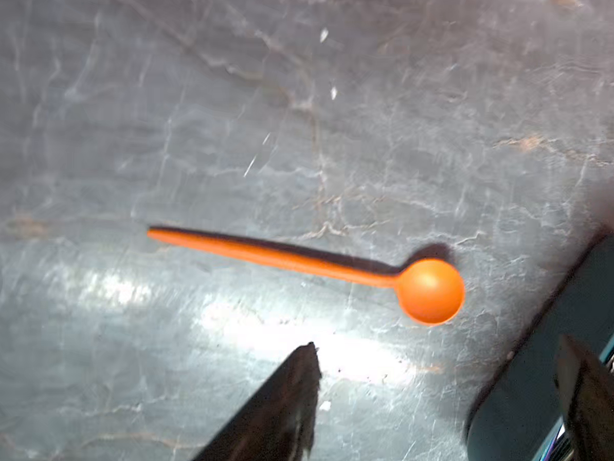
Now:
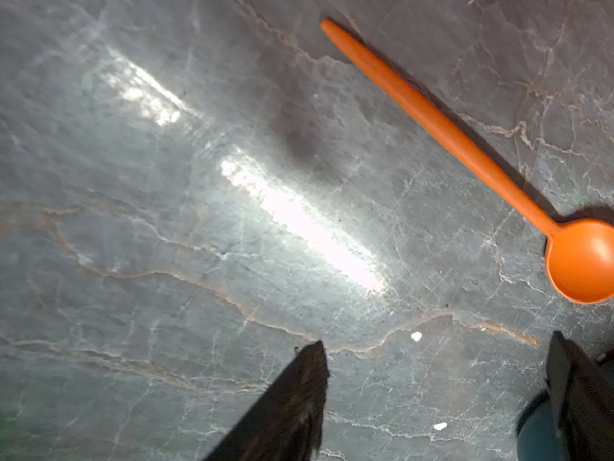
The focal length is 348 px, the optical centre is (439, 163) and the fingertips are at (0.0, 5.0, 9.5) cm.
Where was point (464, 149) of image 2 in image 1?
[289, 260]
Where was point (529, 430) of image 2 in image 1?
[472, 445]
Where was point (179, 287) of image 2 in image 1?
[111, 445]
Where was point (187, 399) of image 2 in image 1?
out of view
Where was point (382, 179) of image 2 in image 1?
[237, 305]
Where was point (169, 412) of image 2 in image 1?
out of view
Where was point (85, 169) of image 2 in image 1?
[16, 390]
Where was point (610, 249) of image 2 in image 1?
[436, 276]
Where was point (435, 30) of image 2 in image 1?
[229, 200]
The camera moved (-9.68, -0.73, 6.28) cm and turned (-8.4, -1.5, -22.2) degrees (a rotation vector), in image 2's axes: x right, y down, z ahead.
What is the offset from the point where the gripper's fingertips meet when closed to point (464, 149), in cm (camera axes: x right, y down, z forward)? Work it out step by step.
Same point in image 1: (289, 260)
Lens distortion: small
Without the rotation = (289, 260) rotated by (8.4, 1.5, 22.2) degrees = (287, 148)
Parallax in x = 287 − 464 = -177 px
Pixels from centre = 287 − 439 = -152 px
Depth = (focal length × move right − pixels from centre × move ahead) / parallax = (348 × (-9.68) − (-152) × 6.28) / (-177) = (-3368.64 − (-954.56)) / (-177) = -2414.08 / (-177) = 13.6 cm
Right of the camera = (x − centre x) × depth / focal length = (464 − 439) × 13.6 / 348 = 1.0 cm
Down from the camera = (y − centre y) × depth / focal length = (149 − 163) × 13.6 / 348 = -0.5 cm
From the fingertips = (right, down, depth) − fingertips = (1.0, -0.5, 13.6) − (0.0, 5.0, 9.5) = (1.0, -5.5, 4.1) cm
If I closed now, would that point be between the fingertips? no
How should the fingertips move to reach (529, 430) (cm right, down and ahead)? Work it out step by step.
Same point in image 1: (472, 445)
Lens distortion: small
Without the rotation = (472, 445) rotated by (8.4, 1.5, 22.2) degrees = (388, 364)
Parallax in x = 388 − 529 = -141 px
Pixels from centre = 388 − 439 = -51 px
Depth = (focal length × move right − pixels from centre × move ahead) / parallax = (348 × (-9.68) − (-51) × 6.28) / (-141) = (-3368.64 − (-320.28)) / (-141) = -3048.36 / (-141) = 21.6 cm
Right of the camera ≈ 5.6 cm
Down from the camera ≈ 15.6 cm
From the fingertips = (right, down, depth) − fingertips = (5.6, 15.6, 21.6) − (0.0, 5.0, 9.5) = (5.6, 10.6, 12.1) cm
If I closed now, would that point be between the fingertips? no
